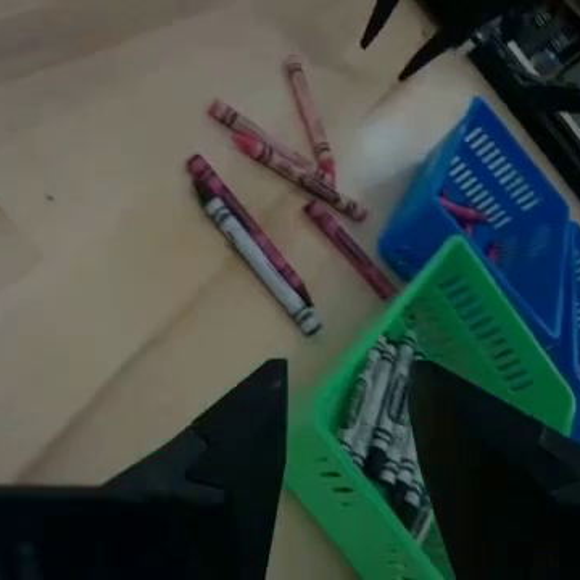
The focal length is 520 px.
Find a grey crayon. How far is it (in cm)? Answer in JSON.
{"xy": [298, 311], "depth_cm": 25.1}
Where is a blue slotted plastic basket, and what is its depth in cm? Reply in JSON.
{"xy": [479, 168], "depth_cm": 39.1}
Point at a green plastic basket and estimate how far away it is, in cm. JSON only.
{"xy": [453, 306], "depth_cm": 28.3}
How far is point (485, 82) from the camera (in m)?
0.559
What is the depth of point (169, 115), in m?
0.257
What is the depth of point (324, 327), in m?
0.265
